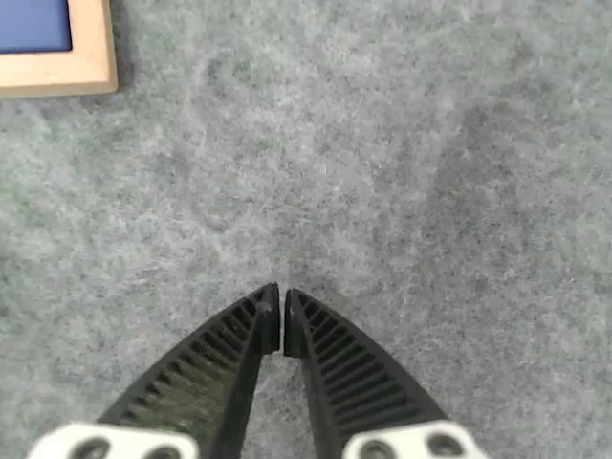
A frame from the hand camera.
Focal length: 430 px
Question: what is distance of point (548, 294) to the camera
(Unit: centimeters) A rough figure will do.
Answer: 15 cm

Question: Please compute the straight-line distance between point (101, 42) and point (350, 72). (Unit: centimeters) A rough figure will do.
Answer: 8 cm

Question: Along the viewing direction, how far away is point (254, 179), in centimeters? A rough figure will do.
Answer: 14 cm

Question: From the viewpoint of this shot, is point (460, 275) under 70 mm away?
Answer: no

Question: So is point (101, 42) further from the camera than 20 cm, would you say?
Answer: no

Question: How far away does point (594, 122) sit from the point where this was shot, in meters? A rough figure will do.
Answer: 0.16 m

